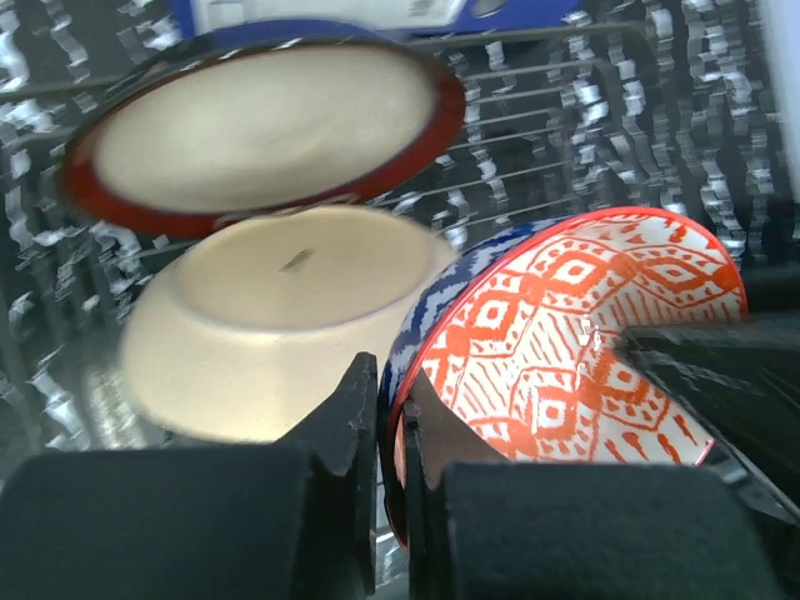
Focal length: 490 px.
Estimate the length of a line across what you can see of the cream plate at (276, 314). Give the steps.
True size ~ 17.0 cm
Edges: (139, 409), (409, 220)
Size in pixels = sqrt((409 - 139)**2 + (409 - 220)**2) = 330 px
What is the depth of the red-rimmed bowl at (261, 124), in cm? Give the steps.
True size ~ 18.1 cm
Edges: (56, 180), (462, 89)
Size in pixels = sqrt((462 - 56)**2 + (180 - 89)**2) = 416 px
Depth = focal length * true size / size in pixels = 490 * 18.1 / 416 = 21.3 cm
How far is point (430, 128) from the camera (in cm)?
27.4
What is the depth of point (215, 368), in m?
0.195
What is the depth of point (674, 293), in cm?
14.9
